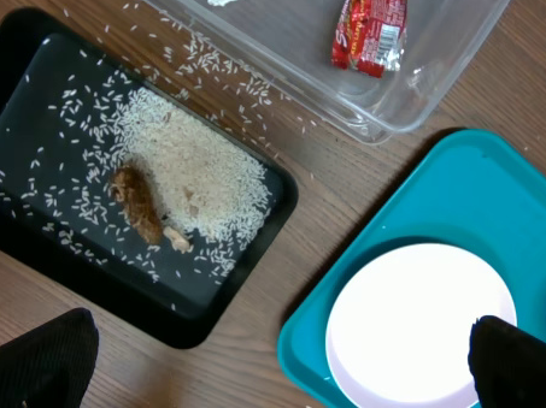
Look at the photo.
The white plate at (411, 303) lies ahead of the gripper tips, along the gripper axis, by 0.23 m.
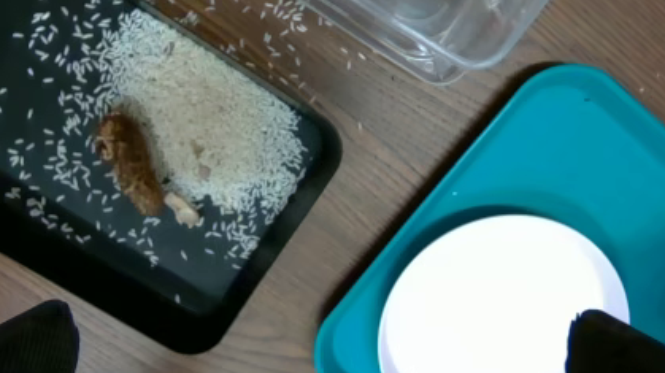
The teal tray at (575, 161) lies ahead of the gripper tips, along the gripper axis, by 0.27 m.
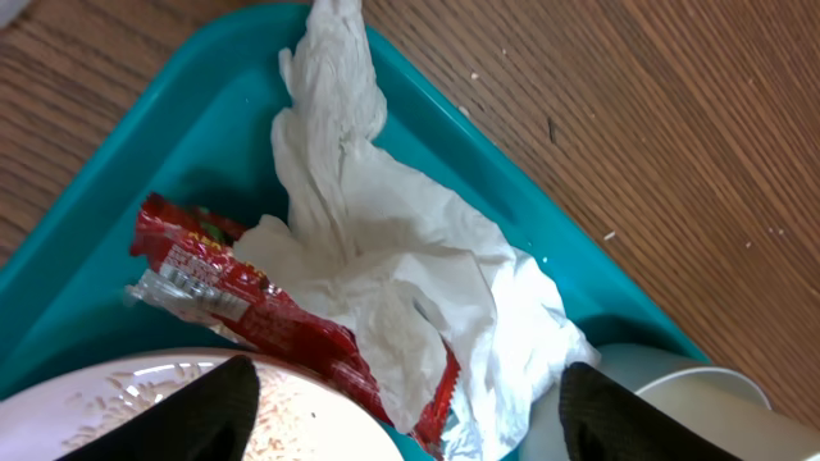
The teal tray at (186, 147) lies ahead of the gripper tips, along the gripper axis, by 0.07 m.
